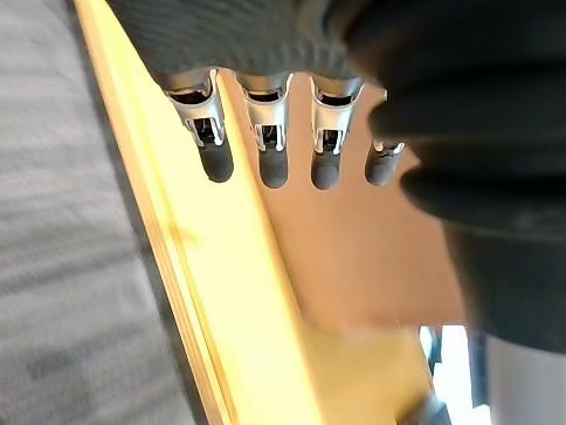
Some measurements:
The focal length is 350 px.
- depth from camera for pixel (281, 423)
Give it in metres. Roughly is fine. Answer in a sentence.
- Measured from the camera, pixel (281, 423) is 0.47 metres away.
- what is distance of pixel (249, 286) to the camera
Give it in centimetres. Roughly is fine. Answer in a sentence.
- From the viewpoint of this photo, pixel (249, 286) is 48 centimetres away.
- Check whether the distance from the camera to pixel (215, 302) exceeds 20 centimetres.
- Yes
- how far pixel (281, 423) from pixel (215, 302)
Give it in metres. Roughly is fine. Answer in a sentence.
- Between pixel (281, 423) and pixel (215, 302), the distance is 0.19 metres.
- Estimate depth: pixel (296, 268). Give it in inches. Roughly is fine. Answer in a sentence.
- Pixel (296, 268) is at a depth of 20 inches.
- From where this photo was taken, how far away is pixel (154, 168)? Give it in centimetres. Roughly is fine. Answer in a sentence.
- The camera is separated from pixel (154, 168) by 45 centimetres.
